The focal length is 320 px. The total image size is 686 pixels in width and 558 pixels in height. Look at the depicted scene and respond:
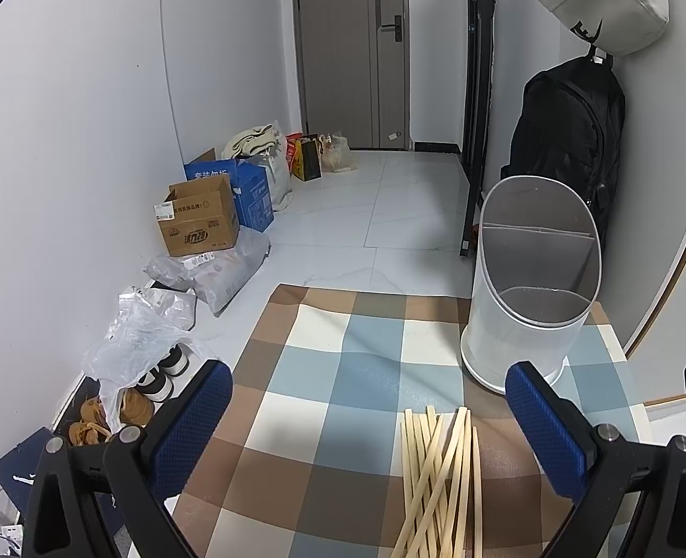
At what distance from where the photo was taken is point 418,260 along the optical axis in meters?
1.182

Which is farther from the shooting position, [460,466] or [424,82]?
[424,82]

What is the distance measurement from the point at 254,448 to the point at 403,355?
0.173 meters

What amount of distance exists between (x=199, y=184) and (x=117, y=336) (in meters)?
0.624

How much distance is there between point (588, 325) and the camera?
313mm

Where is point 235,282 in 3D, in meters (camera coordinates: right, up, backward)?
(-0.368, -0.011, -1.053)

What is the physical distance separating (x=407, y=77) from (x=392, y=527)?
8.122 feet

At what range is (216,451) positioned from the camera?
0.789 feet

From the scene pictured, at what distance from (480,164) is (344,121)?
1687 mm

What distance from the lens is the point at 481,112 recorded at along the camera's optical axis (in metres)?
0.807

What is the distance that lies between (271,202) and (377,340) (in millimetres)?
1287

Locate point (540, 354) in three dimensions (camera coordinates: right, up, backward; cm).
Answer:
(15.8, -6.2, -21.8)

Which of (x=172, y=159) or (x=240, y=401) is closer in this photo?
(x=240, y=401)

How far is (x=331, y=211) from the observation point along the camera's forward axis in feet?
5.043

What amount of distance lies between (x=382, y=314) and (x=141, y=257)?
0.973 m

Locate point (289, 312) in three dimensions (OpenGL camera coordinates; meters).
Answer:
(-0.064, -0.041, -0.383)

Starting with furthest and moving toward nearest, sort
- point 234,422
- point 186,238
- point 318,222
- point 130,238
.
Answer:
point 318,222 > point 186,238 > point 130,238 > point 234,422

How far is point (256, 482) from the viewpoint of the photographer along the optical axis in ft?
0.718

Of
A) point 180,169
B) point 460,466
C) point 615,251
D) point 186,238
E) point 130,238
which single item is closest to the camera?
point 460,466

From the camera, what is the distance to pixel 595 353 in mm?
279

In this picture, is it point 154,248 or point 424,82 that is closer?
point 154,248

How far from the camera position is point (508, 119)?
38.98 inches

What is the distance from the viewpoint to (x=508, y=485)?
0.194m
